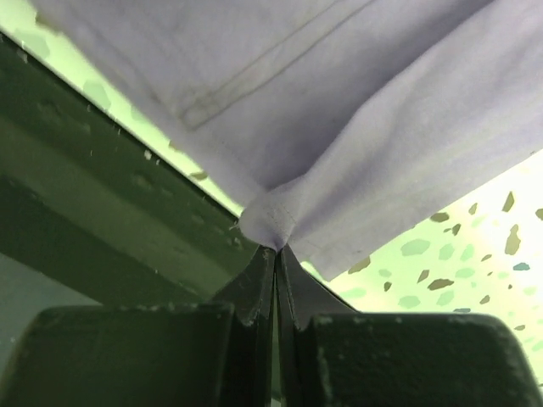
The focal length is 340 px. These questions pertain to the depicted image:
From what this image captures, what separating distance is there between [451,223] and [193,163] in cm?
17.5

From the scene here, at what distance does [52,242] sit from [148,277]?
2.33 inches

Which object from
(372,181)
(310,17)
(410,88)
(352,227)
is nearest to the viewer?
(310,17)

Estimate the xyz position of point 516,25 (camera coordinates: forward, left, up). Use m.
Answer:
(0.156, -0.112, 0.087)

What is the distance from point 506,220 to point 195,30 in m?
0.231

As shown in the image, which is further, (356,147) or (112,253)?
(112,253)

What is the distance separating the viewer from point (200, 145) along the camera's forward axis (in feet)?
0.586

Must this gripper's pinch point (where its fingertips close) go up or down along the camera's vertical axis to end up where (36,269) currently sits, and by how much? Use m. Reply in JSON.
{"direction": "down", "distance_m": 0.020}

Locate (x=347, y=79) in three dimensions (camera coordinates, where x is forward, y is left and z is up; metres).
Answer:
(0.163, -0.034, 0.063)

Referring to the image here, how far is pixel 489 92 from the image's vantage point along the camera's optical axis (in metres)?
0.172

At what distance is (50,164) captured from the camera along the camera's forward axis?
0.563ft

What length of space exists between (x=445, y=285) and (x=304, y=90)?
195mm

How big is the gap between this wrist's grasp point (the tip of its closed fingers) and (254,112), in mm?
71

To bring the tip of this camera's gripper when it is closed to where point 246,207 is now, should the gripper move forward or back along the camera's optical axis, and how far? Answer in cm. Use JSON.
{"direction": "forward", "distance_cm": 4.6}

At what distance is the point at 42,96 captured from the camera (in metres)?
0.155

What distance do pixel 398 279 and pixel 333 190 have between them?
0.351 feet

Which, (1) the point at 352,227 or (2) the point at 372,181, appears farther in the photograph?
(1) the point at 352,227

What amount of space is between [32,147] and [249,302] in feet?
0.505

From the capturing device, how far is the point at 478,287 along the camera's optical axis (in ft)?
0.877

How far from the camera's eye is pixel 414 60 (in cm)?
16.1

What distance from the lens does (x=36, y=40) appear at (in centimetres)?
14.4

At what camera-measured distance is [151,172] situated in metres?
0.182

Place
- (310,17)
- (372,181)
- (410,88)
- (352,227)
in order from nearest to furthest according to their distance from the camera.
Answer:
1. (310,17)
2. (410,88)
3. (372,181)
4. (352,227)

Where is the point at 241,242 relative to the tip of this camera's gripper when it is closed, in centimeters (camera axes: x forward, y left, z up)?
(6.5, 2.2, -0.4)

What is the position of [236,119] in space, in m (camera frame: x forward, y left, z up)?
(0.172, 0.022, 0.046)

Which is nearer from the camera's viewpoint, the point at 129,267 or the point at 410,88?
the point at 410,88

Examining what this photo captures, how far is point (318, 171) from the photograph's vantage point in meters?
0.185
